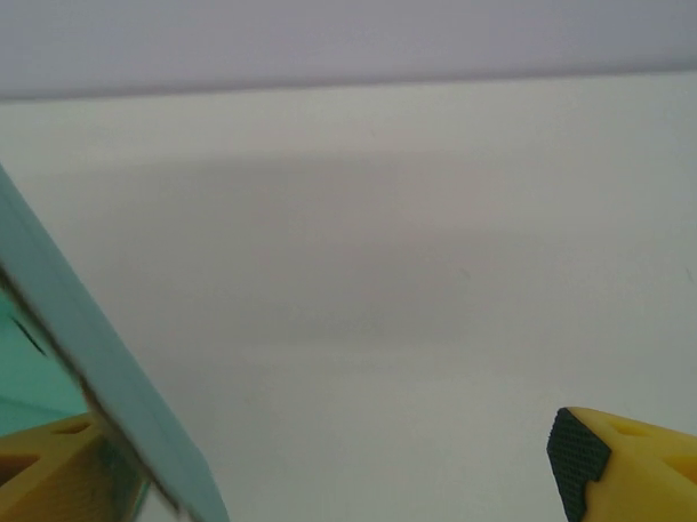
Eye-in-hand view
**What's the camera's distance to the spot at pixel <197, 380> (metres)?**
Roughly 0.304m from the viewpoint.

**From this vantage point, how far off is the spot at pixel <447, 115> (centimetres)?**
43.8cm, roughly.

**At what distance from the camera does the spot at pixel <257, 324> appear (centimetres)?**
Depth: 32.5cm.

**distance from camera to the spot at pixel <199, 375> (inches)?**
I'd estimate 12.1in.

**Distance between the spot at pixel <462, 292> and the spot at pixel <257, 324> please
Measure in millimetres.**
About 151mm apart.

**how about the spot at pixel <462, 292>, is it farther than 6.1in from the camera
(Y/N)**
Y

